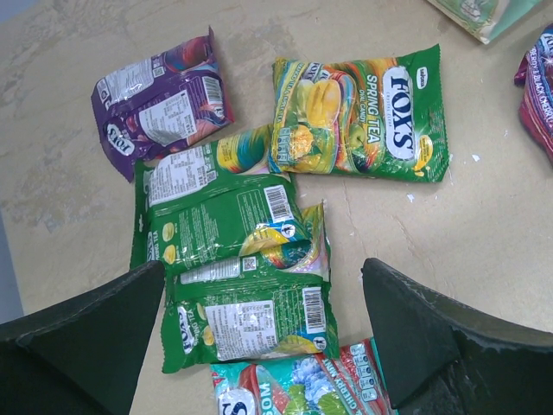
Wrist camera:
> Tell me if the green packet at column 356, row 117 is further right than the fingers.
yes
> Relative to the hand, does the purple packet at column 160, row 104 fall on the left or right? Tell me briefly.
Confirmed: left.
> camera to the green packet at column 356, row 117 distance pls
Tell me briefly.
Its depth is about 30.6 centimetres.
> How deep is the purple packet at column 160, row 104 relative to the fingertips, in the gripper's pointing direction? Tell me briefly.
Estimated 23.9 centimetres.
